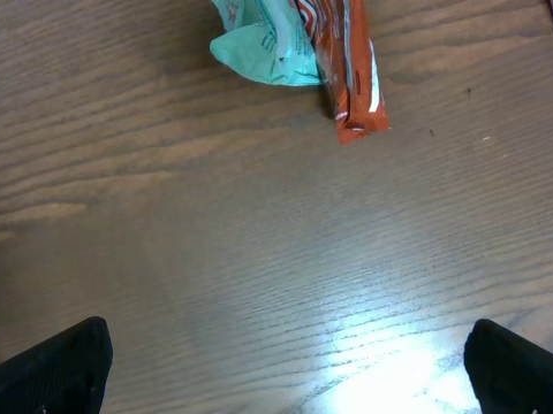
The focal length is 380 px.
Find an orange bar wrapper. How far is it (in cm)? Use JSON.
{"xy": [357, 78], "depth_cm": 22.9}
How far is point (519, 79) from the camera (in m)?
0.26
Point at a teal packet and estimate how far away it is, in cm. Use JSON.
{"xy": [263, 47], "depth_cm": 22.4}
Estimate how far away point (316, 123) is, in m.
0.27
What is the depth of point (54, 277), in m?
0.28
